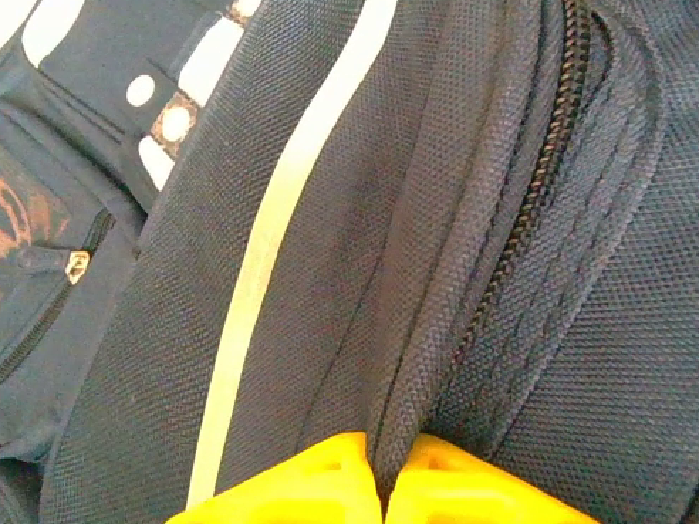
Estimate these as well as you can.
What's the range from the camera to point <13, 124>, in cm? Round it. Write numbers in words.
twenty-seven centimetres
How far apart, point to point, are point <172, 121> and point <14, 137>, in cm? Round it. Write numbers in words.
nine centimetres
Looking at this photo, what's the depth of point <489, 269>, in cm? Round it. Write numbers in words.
eight centimetres
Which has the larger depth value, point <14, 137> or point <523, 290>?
point <14, 137>
